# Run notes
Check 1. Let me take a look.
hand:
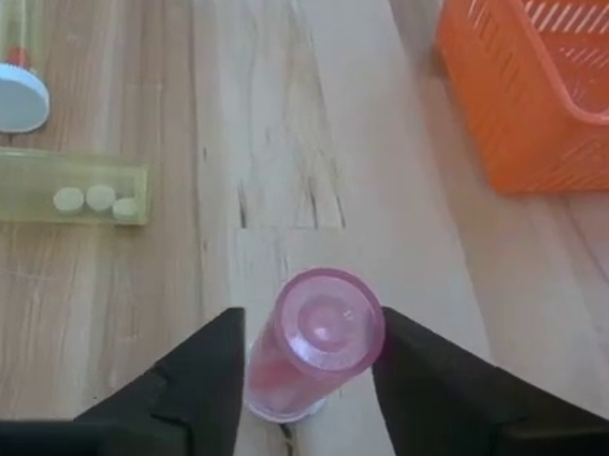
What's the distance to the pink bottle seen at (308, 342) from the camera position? about 89 mm
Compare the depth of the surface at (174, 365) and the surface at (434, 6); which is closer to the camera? the surface at (174, 365)
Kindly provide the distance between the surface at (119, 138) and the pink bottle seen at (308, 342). about 124 mm
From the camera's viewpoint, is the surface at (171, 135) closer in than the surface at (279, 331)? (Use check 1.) nope
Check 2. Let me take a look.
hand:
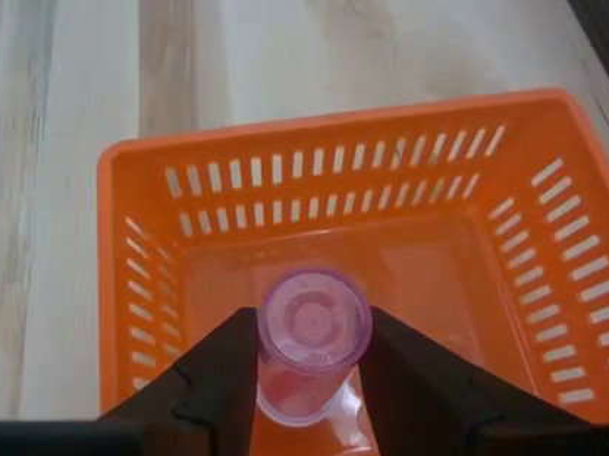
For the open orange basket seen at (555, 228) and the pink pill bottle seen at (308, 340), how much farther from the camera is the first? about 75 mm
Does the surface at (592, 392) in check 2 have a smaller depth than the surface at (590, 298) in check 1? yep
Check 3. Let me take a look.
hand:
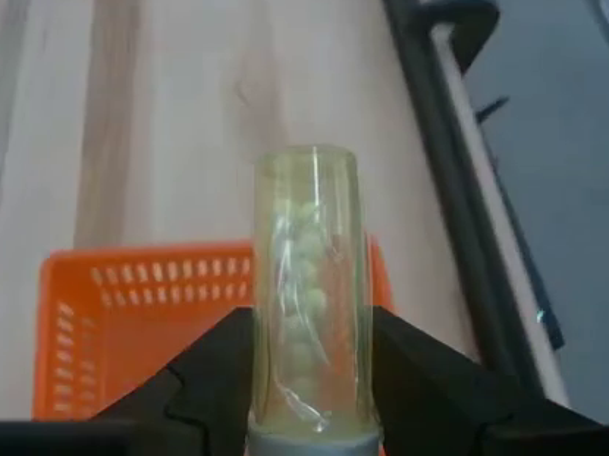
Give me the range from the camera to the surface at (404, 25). about 372 mm
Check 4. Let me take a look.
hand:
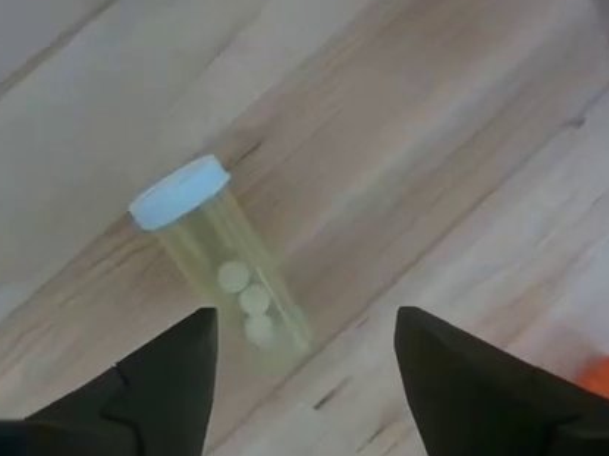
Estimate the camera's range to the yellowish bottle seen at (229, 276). about 145 mm
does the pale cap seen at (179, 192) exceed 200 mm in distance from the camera nope
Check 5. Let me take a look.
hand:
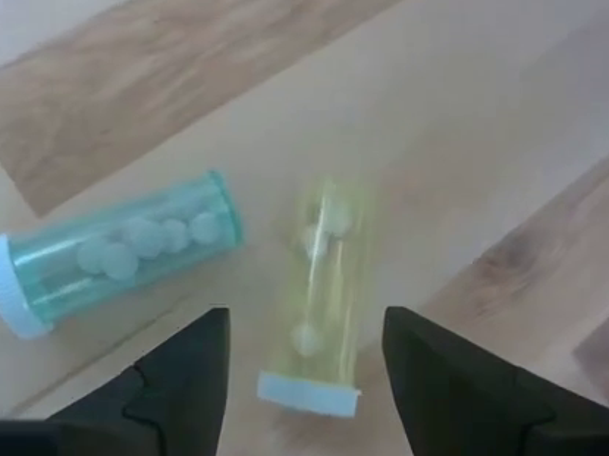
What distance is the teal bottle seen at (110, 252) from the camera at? about 121 mm
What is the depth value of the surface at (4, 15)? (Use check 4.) about 115 mm
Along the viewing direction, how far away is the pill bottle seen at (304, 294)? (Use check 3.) about 102 mm
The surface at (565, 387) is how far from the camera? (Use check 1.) about 166 mm
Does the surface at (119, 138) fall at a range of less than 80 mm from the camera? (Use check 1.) nope
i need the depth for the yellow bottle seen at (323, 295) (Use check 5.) about 148 mm
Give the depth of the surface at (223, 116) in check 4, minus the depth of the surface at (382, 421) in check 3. 46 mm
